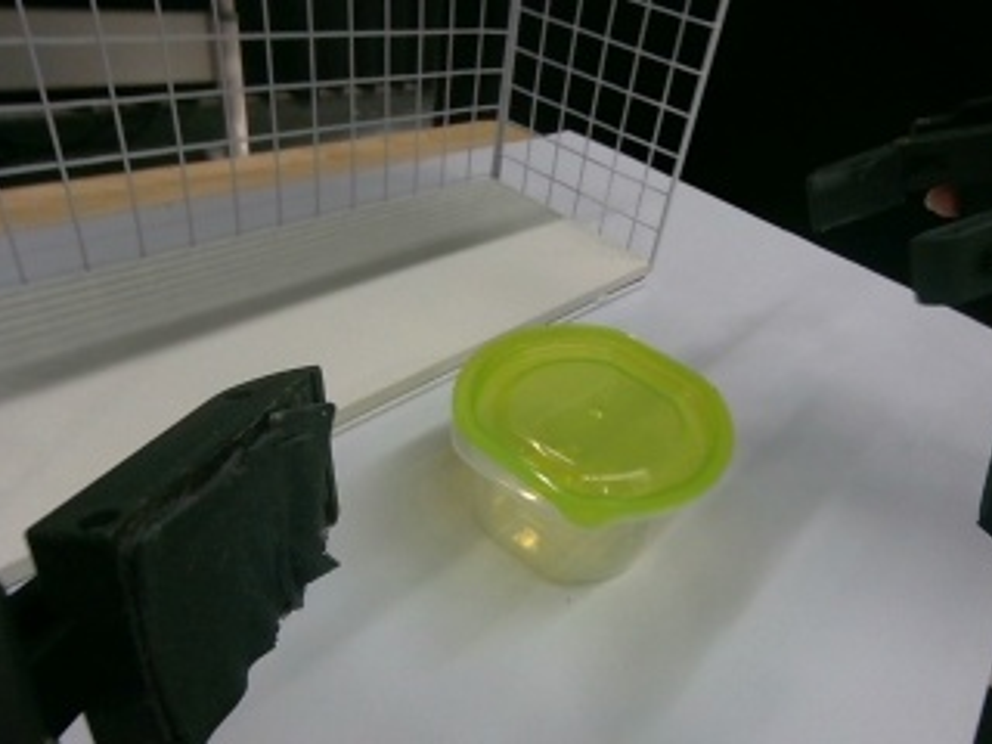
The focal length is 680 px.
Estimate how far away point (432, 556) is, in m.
0.258
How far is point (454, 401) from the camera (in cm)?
23.8
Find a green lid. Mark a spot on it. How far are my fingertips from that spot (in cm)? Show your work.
Where the fingertips would meet: at (652, 417), depth ≈ 11.4 cm
Green lid: at (587, 413), depth ≈ 25.9 cm
Ahead = object depth − fingertip depth = 25.9 − 11.4 = 14.5 cm
Right of the fingertips ≈ -1.3 cm
Down from the fingertips ≈ 0.8 cm
Straight-line distance = √(ahead² + right² + down²) = √(14.5² + (-1.3)² + 0.8²) = 14.6 cm
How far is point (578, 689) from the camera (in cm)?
22.9
